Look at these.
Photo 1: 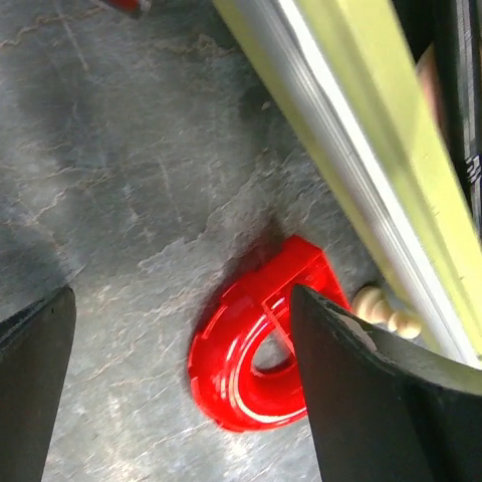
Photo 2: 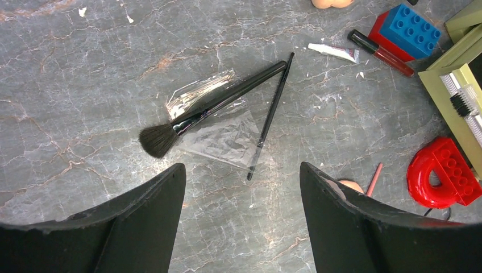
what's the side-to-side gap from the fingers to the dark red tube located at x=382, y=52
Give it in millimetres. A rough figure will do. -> Right by 176 mm
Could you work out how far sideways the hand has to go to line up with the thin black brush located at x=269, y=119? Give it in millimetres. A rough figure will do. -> Right by 33 mm
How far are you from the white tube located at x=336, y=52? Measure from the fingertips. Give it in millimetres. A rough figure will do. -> 229 mm
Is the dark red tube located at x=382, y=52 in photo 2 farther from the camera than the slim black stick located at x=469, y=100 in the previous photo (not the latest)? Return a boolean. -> True
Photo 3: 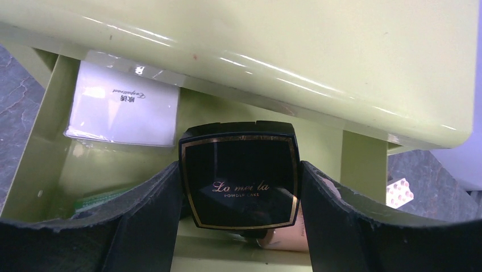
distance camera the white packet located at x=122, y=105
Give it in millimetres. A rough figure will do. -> 142 mm
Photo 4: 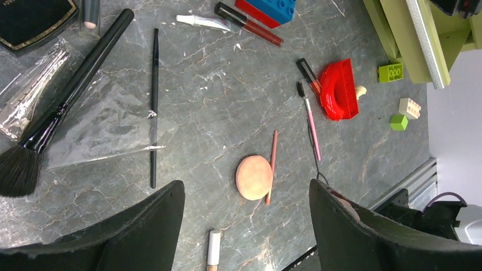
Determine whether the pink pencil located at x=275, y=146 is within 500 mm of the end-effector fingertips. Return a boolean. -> True
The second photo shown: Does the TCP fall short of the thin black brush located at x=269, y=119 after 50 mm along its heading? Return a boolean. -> True
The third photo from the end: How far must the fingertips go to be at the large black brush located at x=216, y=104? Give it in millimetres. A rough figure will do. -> 150 mm
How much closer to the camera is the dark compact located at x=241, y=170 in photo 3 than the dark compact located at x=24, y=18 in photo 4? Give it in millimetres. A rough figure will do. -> 70 mm
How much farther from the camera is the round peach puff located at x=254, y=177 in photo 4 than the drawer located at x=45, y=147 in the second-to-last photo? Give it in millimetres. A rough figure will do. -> 216 mm
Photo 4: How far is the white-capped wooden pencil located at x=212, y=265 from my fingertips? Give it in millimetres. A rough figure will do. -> 217 mm
